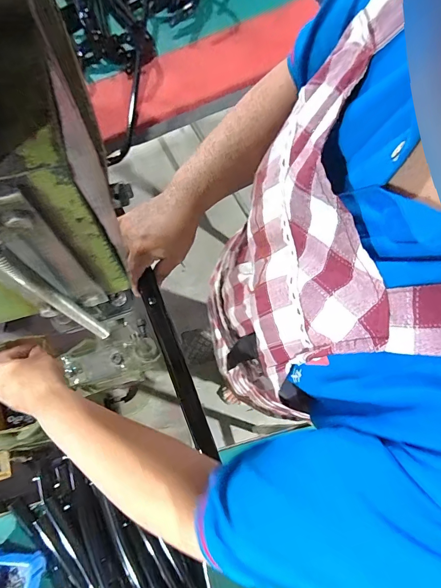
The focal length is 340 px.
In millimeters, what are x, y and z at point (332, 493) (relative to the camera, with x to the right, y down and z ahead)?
(69, 123, 195)

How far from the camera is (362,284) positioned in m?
0.212

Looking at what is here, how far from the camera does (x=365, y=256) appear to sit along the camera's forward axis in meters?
0.210

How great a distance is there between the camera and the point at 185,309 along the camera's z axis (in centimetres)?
145.7

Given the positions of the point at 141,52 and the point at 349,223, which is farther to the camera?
the point at 141,52

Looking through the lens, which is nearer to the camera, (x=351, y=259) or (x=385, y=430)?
(x=385, y=430)

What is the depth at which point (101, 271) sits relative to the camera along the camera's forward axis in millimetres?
215

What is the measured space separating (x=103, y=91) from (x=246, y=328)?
1.965 ft

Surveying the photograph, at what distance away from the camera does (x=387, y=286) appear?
7.97 inches

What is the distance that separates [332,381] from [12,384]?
340 mm

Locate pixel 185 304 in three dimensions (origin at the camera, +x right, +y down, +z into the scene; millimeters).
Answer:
(-150, 60, 1456)

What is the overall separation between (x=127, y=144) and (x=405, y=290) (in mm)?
651

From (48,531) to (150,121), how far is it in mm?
758

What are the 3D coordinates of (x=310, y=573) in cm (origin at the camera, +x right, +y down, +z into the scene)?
(5.2, 16.1, 17.6)

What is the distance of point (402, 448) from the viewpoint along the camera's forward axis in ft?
0.543

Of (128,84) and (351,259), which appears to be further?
(128,84)

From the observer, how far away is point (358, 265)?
214 millimetres

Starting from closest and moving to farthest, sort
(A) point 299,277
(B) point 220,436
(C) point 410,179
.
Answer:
(C) point 410,179 → (A) point 299,277 → (B) point 220,436

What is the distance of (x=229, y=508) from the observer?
0.229 metres

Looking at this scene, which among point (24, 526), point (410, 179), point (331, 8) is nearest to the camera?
point (410, 179)

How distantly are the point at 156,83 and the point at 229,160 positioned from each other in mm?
453

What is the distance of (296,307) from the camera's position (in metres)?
0.250

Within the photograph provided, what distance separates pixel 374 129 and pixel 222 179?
20.0cm
